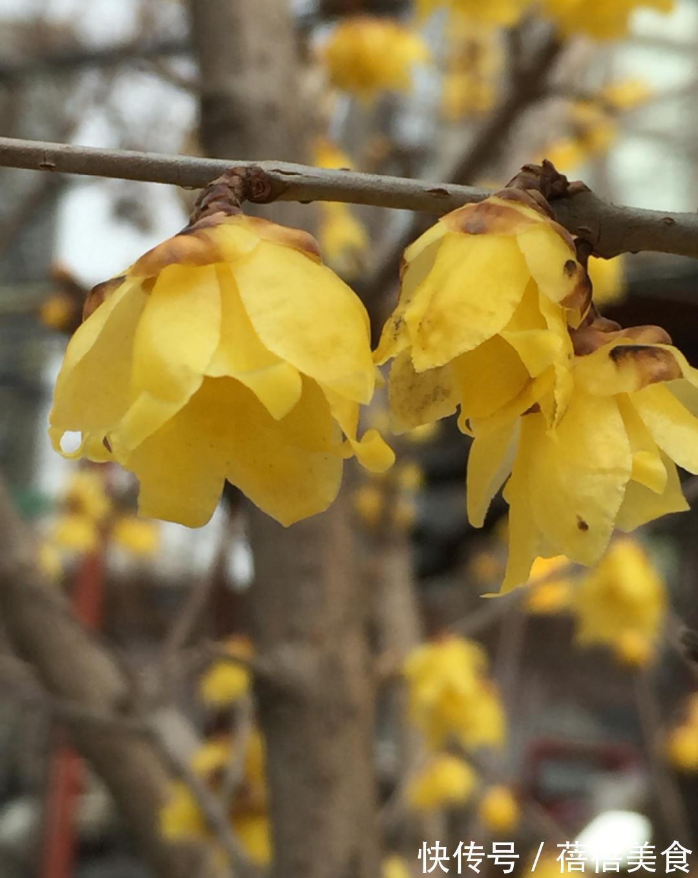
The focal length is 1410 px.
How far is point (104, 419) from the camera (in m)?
0.10
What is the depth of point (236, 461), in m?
0.10
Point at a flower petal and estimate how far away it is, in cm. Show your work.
Location: (98, 369)
Edges: (60, 449), (132, 281)
Size in pixels = √((132 − 60)² + (449 − 281)²) = 183 px
Real size ≈ 1.3 cm
Distance from the camera = focal length × real size ÷ size in pixels = 1410 × 1.3 ÷ 183 = 10.0 cm
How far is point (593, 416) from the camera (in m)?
0.10
